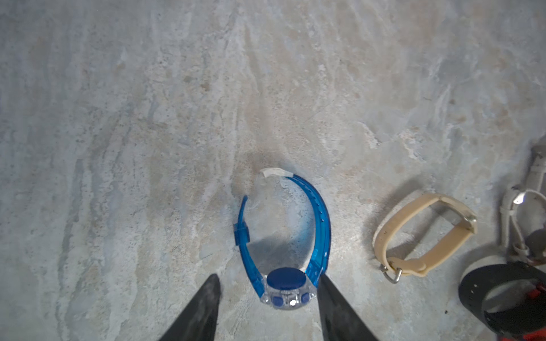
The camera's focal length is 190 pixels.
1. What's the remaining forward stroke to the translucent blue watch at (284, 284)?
2.3 centimeters
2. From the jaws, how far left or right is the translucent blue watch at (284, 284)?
right: 1.1 centimeters
